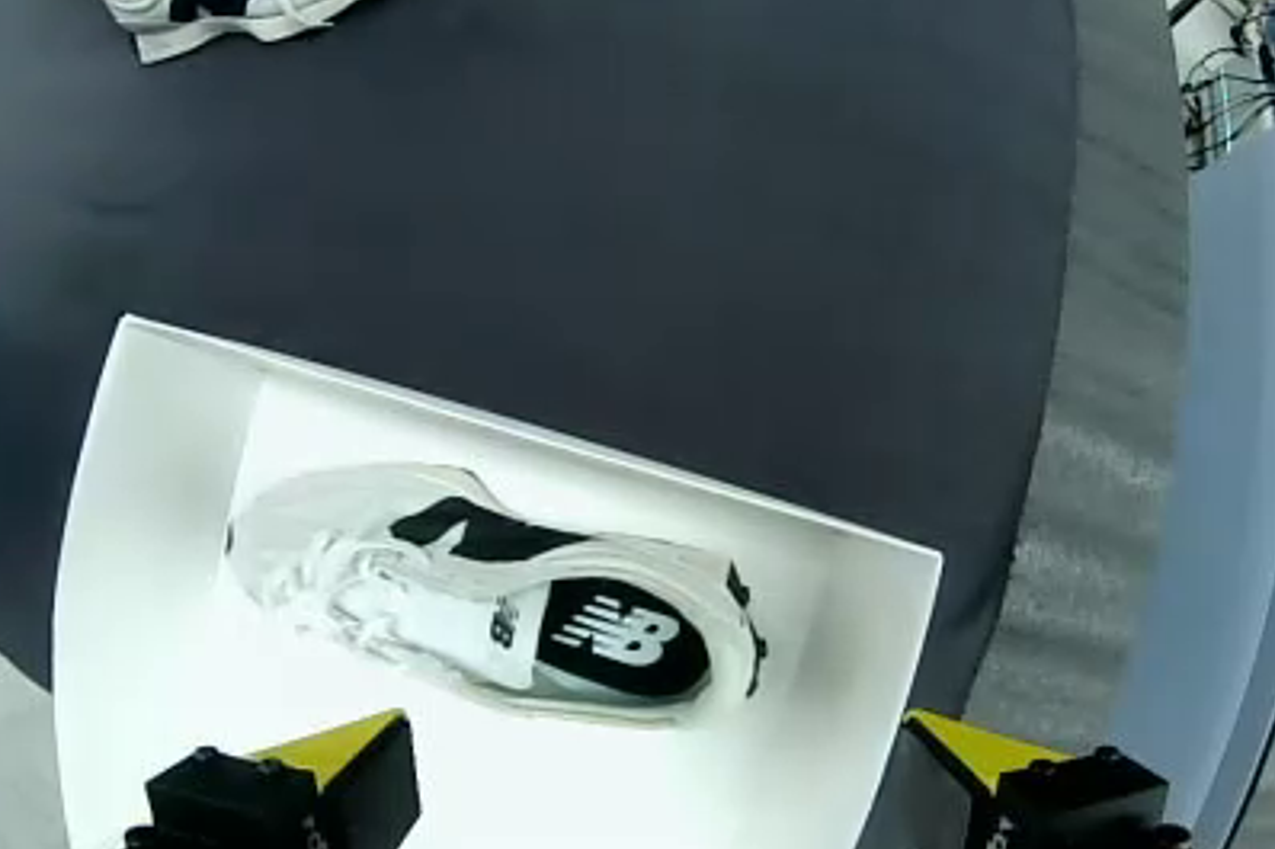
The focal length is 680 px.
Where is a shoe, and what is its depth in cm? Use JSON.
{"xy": [392, 562], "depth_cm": 29.0}
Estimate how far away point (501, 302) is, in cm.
38.3
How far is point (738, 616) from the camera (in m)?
0.289
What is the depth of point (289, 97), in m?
0.388
